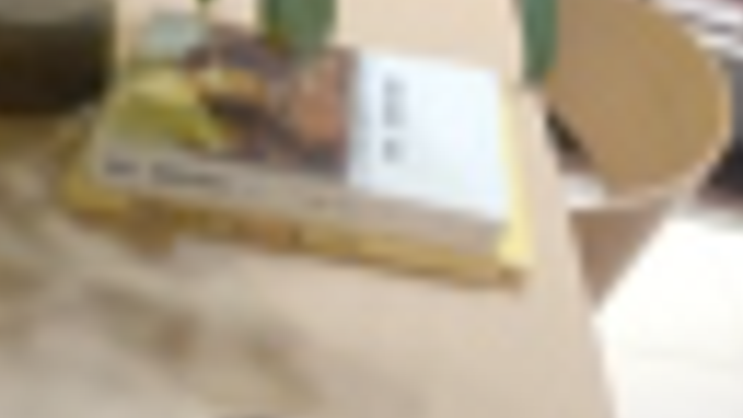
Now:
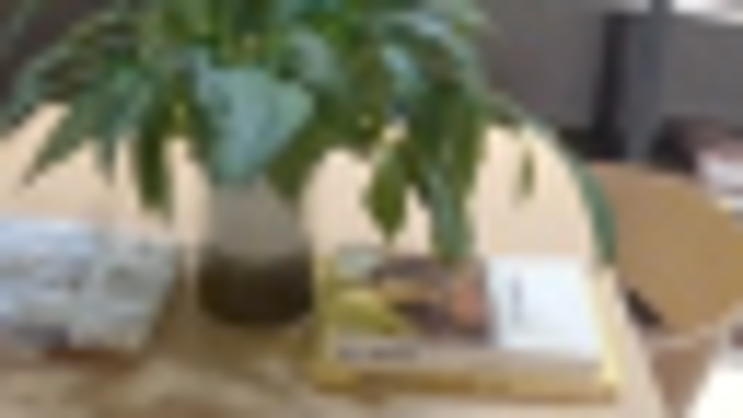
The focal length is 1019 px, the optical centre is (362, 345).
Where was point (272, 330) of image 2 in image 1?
[38, 127]
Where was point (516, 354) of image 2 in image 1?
[378, 198]
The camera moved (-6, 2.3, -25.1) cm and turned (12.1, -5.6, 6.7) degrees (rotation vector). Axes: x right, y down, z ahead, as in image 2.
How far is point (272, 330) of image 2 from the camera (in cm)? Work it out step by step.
In image 1: (38, 127)
Lens distortion: too large to triangulate
Estimated depth ≈ 81.6 cm
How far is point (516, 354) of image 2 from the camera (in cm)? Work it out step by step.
In image 1: (378, 198)
Lens distortion: small
Corrected for the turn = (378, 198) rotated by (-12.1, 5.6, -6.7) degrees = (473, 407)
Parallax in y = 407 - 354 = 53 px
Pixels from centre = 407 - 345 = 62 px
Depth = (focal length * move down - pixels from centre * move ahead) / parallax = (1019 * 2.3 - 62 * (-25.1)) / 53 = (2343.7 - (-1556.2)) / 53 = 3899.9 / 53 = 73.6 cm
